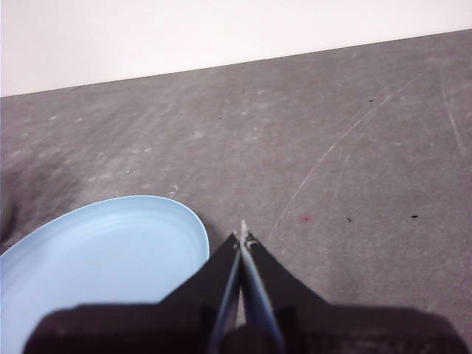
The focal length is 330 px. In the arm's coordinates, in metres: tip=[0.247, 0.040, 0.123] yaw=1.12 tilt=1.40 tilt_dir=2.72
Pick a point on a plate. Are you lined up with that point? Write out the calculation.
Plate: at (96, 258)
Where the gripper would land if lowered straight down: below the image
Error right in the image ≈ -0.150 m
Error up in the image ≈ 0.122 m
Image right, in the arm's axes = (cos(yaw), sin(yaw)) = (cos(1.12), sin(1.12)) = (0.436, 0.900)
Image up, in the arm's axes = (-sin(yaw), cos(yaw)) = (-0.900, 0.436)
Move = error right × image right + error up × image up = -0.150 × (0.436, 0.900) + 0.122 × (-0.900, 0.436) = (-0.175, -0.082) m
Target = tip + move = (0.247, 0.040) + (-0.175, -0.082) = (0.072, -0.042) m
Length of the move = √((-0.175)² + (-0.082)²) = 0.193 m
Lined up (within 0.02 m)? 0.193 ≥ 0.02, so no
